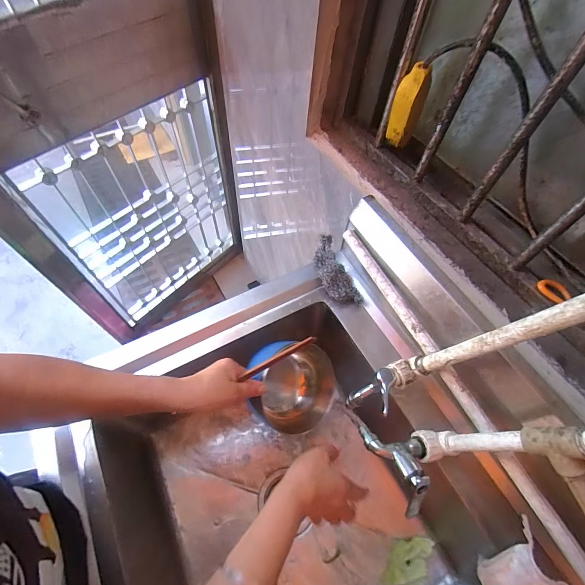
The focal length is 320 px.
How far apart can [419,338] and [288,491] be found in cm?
26.8

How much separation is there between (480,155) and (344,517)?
0.57 meters

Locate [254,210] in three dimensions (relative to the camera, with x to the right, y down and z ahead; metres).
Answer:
(-0.167, -0.358, 1.379)

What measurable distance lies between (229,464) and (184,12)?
3.283ft

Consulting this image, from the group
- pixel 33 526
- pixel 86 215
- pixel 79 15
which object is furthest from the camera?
pixel 86 215

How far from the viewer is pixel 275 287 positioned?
584 millimetres

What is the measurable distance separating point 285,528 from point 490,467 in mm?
314

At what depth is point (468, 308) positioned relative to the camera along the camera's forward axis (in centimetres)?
42.2

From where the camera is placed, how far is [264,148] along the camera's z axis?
112.5 cm

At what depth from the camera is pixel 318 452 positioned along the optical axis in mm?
407

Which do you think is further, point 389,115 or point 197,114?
point 197,114

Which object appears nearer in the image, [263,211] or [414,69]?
[414,69]

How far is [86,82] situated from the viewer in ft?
2.19

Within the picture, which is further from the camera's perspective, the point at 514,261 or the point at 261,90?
the point at 261,90

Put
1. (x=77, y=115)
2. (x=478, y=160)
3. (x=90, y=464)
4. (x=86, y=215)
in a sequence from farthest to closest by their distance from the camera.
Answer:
1. (x=86, y=215)
2. (x=77, y=115)
3. (x=478, y=160)
4. (x=90, y=464)

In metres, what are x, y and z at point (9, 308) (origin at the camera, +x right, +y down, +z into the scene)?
(-1.248, 0.072, 1.392)

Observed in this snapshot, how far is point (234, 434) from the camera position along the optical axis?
657 millimetres

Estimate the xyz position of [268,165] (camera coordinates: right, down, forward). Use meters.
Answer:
(-0.089, -0.483, 1.195)

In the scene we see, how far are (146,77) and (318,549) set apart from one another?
1080mm

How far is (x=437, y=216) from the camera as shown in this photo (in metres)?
0.52

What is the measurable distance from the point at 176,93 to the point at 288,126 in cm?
36.3

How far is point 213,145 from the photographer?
1.06m

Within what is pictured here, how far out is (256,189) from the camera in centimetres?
128.3
